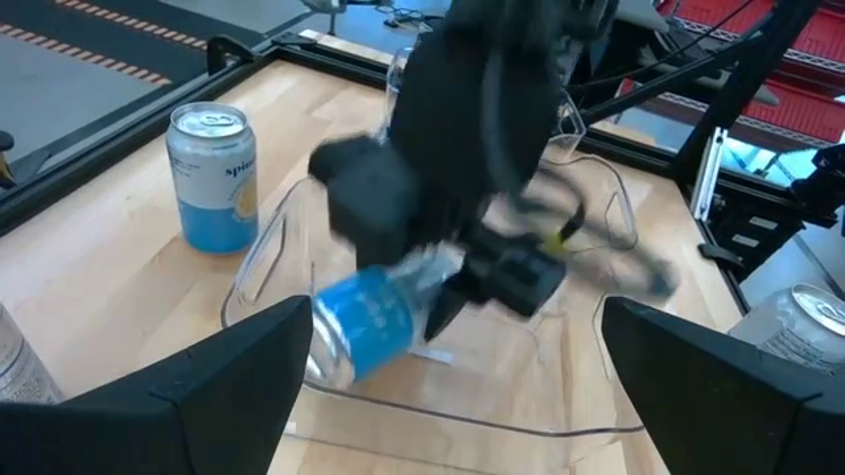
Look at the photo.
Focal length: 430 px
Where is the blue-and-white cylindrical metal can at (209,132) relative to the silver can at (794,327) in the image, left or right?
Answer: left
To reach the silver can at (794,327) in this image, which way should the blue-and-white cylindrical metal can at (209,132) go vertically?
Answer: down
